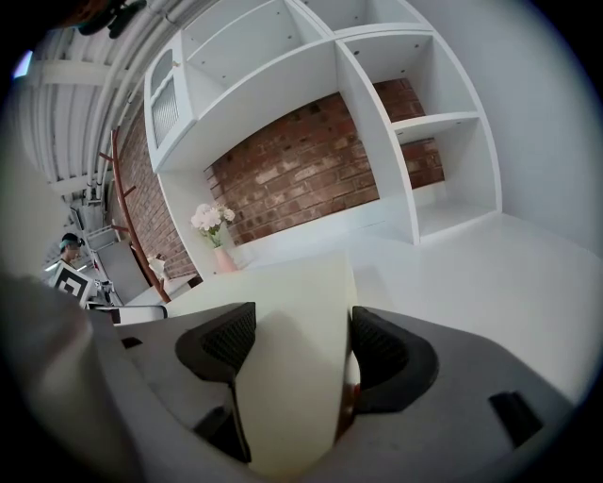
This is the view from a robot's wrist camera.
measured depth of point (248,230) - 28.8 inches
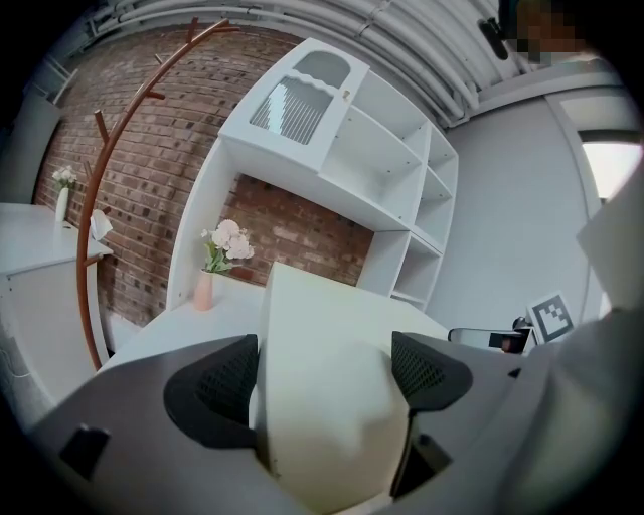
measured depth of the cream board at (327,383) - 2.3 inches
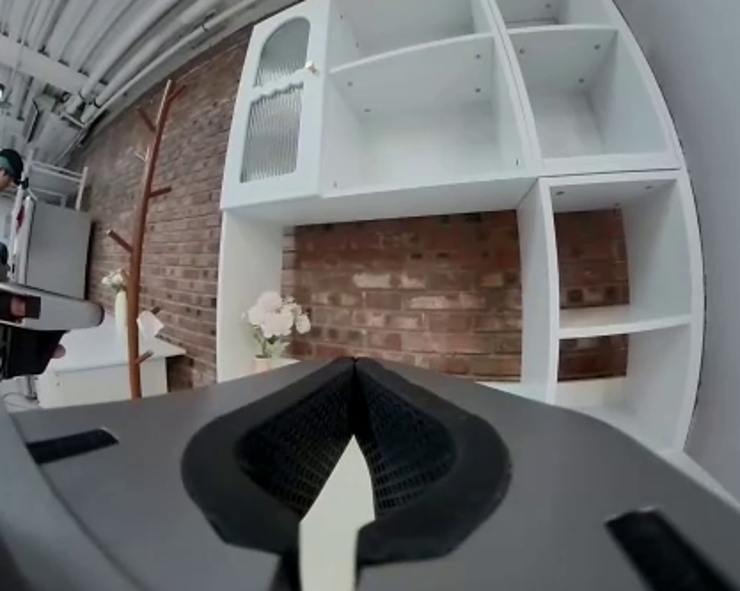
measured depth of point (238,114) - 22.5 inches
